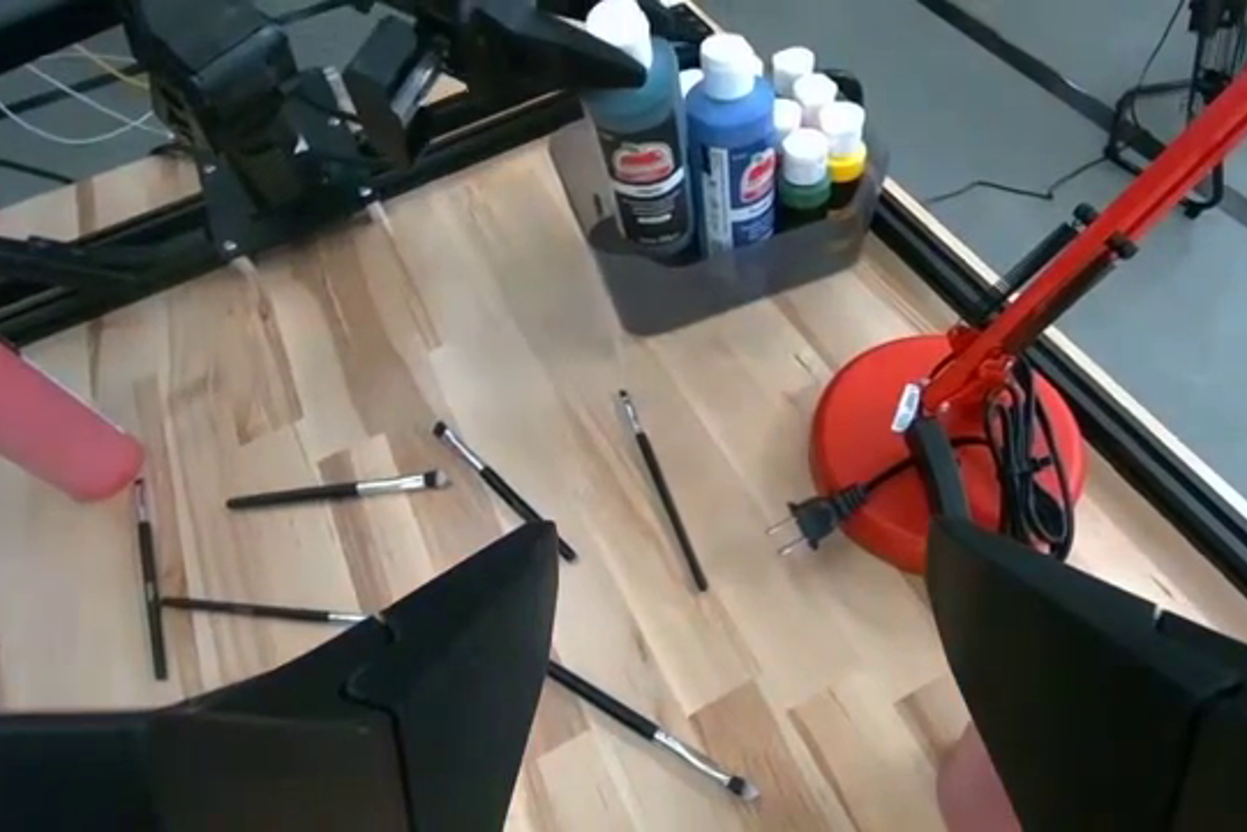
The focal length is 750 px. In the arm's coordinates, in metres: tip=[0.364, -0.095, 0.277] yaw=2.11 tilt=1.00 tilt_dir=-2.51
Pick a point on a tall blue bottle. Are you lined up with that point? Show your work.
Tall blue bottle: pixel (636, 116)
Where the gripper would land if lowered vertically: (795, 826)
Gap right in the image: about -0.049 m
Gap up in the image: about 0.284 m
Image right, in the arm's axes = (cos(yaw), sin(yaw)) = (cos(2.11), sin(2.11)) = (-0.513, 0.858)
Image up, in the arm's axes = (-sin(yaw), cos(yaw)) = (-0.858, -0.513)
Move = gap right * image right + gap up * image up = -0.049 * (-0.513, 0.858) + 0.284 * (-0.858, -0.513) = (-0.219, -0.188) m
Goal = tip + move = (0.364, -0.095) + (-0.219, -0.188) = (0.145, -0.283) m
Length of the move = sqrt((-0.219)^2 + (-0.188)^2) = 0.289 m
Lined up (within 0.02 m)? 0.289 >= 0.02, so no
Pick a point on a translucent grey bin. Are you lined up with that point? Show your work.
Translucent grey bin: pixel (666, 296)
Where the gripper would land if lowered vertically: (795, 826)
Gap right in the image: about -0.056 m
Gap up in the image: about 0.297 m
Image right, in the arm's axes = (cos(yaw), sin(yaw)) = (cos(2.11), sin(2.11)) = (-0.513, 0.858)
Image up, in the arm's axes = (-sin(yaw), cos(yaw)) = (-0.858, -0.513)
Move = gap right * image right + gap up * image up = -0.056 * (-0.513, 0.858) + 0.297 * (-0.858, -0.513) = (-0.226, -0.200) m
Goal = tip + move = (0.364, -0.095) + (-0.226, -0.200) = (0.138, -0.295) m
Length of the move = sqrt((-0.226)^2 + (-0.200)^2) = 0.302 m
Lined up (within 0.02 m)? 0.302 >= 0.02, so no
